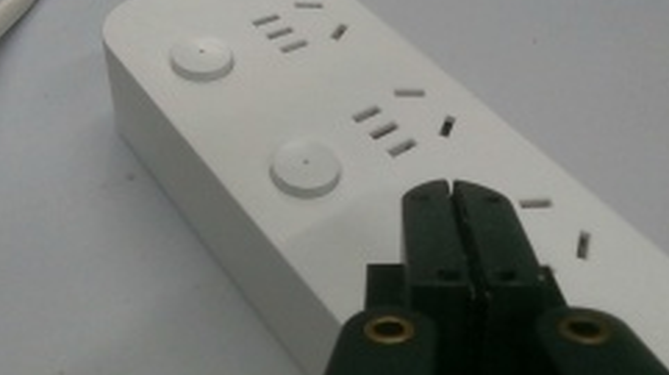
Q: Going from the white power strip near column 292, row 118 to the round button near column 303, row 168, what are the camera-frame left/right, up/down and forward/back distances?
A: Right 4 millimetres, down 12 millimetres and back 11 millimetres
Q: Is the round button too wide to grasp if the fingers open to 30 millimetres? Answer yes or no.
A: No
